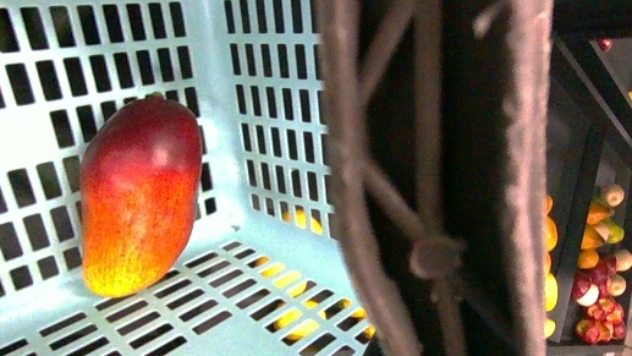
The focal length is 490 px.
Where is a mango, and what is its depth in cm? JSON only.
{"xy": [141, 195], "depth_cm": 25.1}
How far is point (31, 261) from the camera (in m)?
0.269
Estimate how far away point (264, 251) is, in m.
0.343
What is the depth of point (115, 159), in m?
0.244
